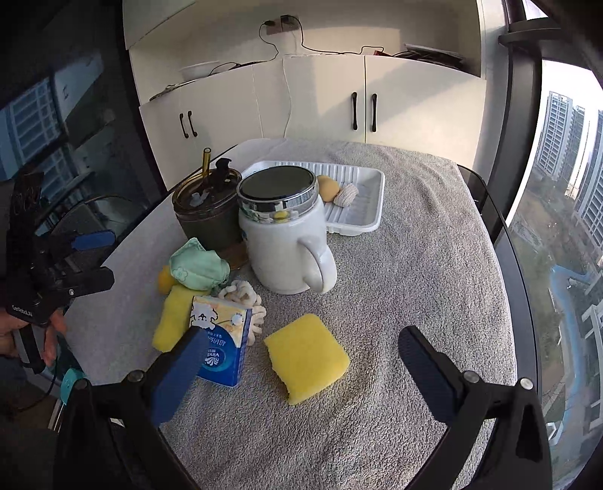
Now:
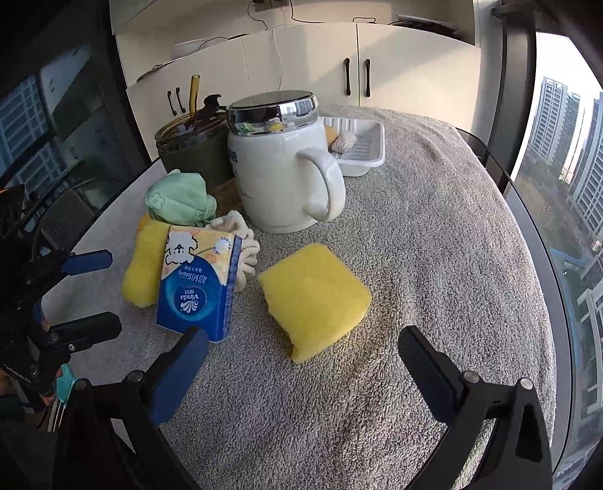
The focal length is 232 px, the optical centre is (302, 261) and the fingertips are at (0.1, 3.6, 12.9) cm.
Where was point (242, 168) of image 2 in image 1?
[252, 245]
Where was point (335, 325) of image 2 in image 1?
[321, 379]
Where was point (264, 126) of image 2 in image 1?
[270, 212]
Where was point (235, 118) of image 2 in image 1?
[245, 204]
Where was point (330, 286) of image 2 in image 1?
[318, 350]
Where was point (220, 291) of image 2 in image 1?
[236, 352]
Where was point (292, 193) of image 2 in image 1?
[293, 268]
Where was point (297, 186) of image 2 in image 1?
[298, 264]
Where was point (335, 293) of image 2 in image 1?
[322, 356]
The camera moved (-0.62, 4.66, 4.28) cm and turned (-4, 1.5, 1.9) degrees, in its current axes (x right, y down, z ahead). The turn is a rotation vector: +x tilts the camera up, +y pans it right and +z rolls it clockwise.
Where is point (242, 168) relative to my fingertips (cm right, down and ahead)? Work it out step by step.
Same point in image 1: (252, 245)
Lens distortion: too large to triangulate
Estimated depth ~ 17.1 cm
Right of the camera ~ -4.8 cm
Down from the camera ~ -7.5 cm
Offset = (right, down, depth) - fingertips = (-4.8, -7.5, 17.1) - (0.1, 3.6, 12.9) = (-4.9, -11.1, 4.2) cm
Between the fingers? no
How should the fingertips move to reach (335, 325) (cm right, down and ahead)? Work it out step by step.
Same point in image 1: (321, 379)
Lens distortion: too large to triangulate
Estimated depth ~ 13.1 cm
Right of the camera ~ 2.0 cm
Down from the camera ~ 3.7 cm
Offset = (right, down, depth) - fingertips = (2.0, 3.7, 13.1) - (0.1, 3.6, 12.9) = (1.9, 0.1, 0.2) cm
Between the fingers? yes
